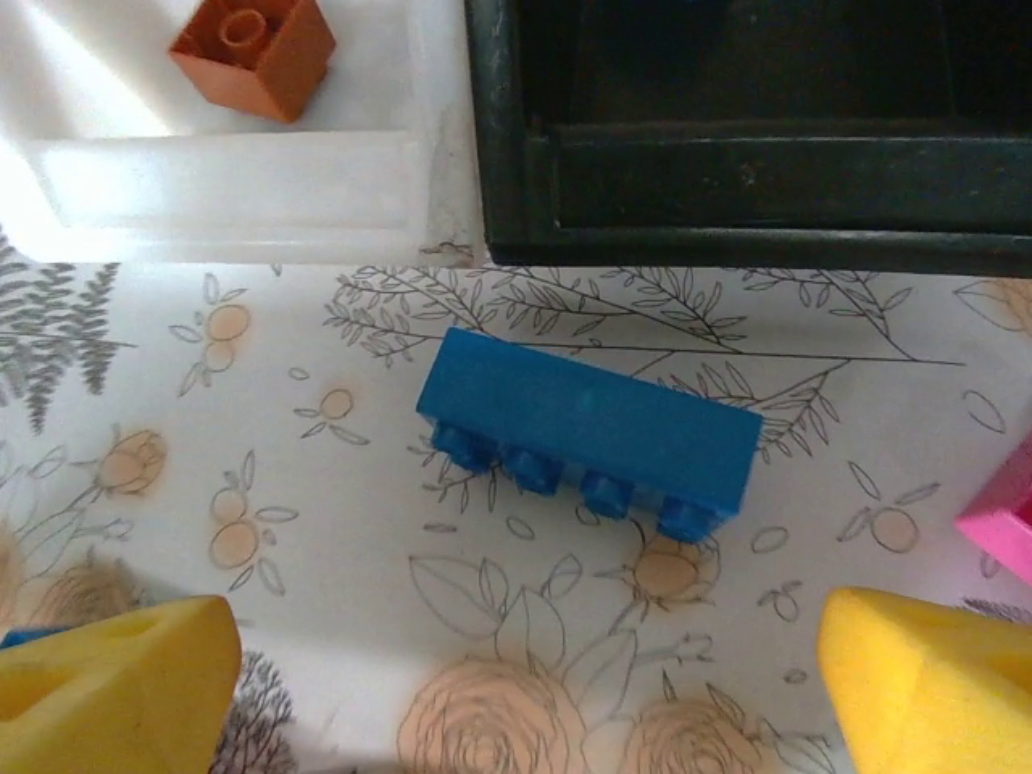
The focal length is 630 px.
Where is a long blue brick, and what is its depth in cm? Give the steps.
Location: (590, 432)
Edge pixels: (423, 388), (746, 485)
Size in pixels = √((746 − 423)² + (485 − 388)²) = 337 px
Real size ≈ 6.3 cm
Depth = focal length × real size / size in pixels = 630 × 6.3 / 337 = 11.8 cm
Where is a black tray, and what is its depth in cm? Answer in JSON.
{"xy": [728, 187], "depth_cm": 12.1}
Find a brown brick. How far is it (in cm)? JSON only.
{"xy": [252, 52], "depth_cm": 17.3}
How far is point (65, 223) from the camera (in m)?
0.151
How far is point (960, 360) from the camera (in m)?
0.142
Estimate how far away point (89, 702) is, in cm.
6.4
